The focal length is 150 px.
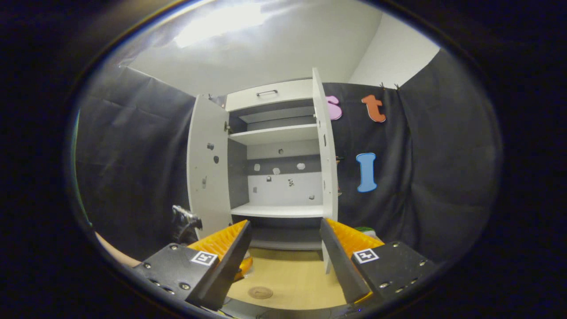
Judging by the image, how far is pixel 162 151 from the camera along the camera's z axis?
2.273 feet

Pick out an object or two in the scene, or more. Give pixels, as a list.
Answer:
- coaster [260, 292]

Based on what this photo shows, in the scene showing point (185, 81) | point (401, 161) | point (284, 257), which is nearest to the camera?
point (284, 257)

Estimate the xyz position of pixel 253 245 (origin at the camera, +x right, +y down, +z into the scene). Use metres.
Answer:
(-0.170, 0.521, 0.654)

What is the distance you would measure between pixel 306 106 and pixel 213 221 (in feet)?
2.689

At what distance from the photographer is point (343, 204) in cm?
90.5

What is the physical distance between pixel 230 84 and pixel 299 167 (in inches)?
96.81

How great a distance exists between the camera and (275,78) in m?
2.237

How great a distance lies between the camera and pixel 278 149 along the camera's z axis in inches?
36.98

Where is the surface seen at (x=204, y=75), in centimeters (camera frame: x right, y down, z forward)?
(-139.4, -172.4, 174.4)

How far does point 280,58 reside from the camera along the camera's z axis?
1700 mm

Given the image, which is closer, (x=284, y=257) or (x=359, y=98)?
(x=284, y=257)

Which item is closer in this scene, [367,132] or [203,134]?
[203,134]

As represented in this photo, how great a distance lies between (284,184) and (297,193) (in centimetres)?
10.2

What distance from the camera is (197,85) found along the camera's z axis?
196.0 centimetres

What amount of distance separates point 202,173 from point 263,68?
2369 mm

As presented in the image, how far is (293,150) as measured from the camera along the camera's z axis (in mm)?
920

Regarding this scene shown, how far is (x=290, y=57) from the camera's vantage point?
1.682m
